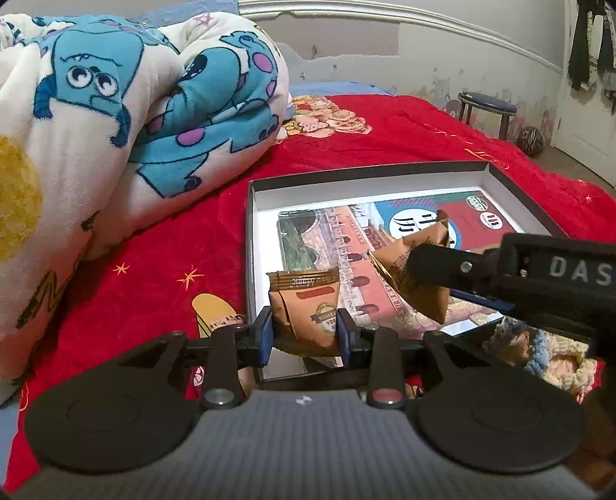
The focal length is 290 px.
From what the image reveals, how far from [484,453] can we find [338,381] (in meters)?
0.124

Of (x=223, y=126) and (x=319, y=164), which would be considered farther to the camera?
(x=319, y=164)

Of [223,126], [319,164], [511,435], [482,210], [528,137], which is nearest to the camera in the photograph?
[511,435]

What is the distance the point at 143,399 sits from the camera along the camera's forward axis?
0.173 feet

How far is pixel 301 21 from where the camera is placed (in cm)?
88.6

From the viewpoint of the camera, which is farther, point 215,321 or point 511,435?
point 215,321

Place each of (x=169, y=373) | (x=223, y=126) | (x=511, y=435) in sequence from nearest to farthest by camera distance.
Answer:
(x=511, y=435)
(x=169, y=373)
(x=223, y=126)

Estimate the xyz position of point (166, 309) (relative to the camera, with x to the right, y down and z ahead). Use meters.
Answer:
(-0.118, 0.056, 0.222)

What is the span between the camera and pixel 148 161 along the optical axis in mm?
291

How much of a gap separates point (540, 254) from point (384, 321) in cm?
14.9

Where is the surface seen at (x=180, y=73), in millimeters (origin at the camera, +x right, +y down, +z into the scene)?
(-159, -221, 297)

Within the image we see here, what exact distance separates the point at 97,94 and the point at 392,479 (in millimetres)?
296

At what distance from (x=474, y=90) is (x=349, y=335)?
1836mm

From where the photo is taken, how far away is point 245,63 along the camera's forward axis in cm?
31.8

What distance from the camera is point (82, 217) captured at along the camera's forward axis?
0.613 feet

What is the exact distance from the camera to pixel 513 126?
1.593m

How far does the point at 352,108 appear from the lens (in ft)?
1.977

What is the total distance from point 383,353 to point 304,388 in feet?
0.299

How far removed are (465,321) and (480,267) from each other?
12.3 cm

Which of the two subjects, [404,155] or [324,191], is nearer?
[324,191]

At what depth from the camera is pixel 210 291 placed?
23.9 cm

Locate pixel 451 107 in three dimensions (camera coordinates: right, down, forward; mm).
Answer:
(842, -781, 1343)

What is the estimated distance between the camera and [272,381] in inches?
5.68
